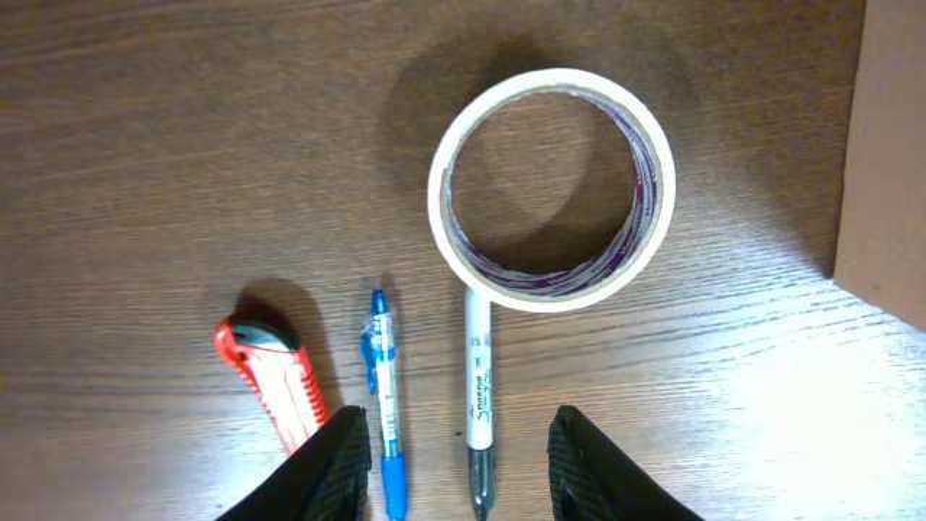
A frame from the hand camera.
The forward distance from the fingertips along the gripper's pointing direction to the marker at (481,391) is 9.8 cm.
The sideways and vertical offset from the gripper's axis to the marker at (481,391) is 0.8 cm to the right and 7.7 cm down.
